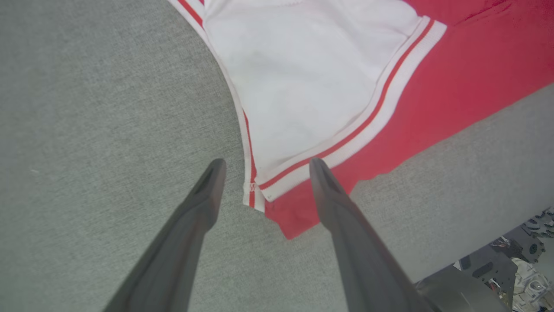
Which is closer to the camera if you compare the point at column 435, row 284 and the point at column 376, row 99?
Answer:
point at column 376, row 99
distance from camera to the point at column 123, row 29? Give it in centimeters. Digits only.
Answer:
13.7
Kindly provide the distance between the point at column 123, row 29 and the point at column 435, row 284. Give it in centimeters. Digits only.
Answer:
57.0
What's the z-distance of the point at column 47, row 106 from the camera? Give it in centimeters. Digits only.
Answer:
13.7
In this picture, how far from the camera is the point at column 383, row 139? Give it in centimeters. Digits only.
Answer:
15.5
From the camera, how far is the point at column 127, row 217? Give it in centimeters. Digits only.
Answer:
14.7
What distance is the point at column 102, row 262 from the camera at? Give it in centimeters. Digits only.
Answer:
15.0
